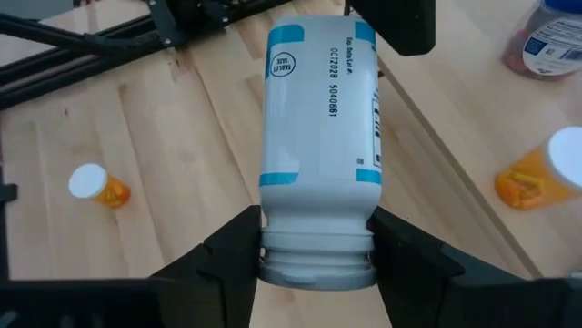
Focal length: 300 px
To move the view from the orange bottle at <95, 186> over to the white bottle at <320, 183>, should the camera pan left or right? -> Right
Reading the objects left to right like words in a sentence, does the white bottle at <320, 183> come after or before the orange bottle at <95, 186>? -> After
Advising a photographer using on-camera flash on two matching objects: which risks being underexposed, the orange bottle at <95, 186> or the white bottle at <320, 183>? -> The orange bottle
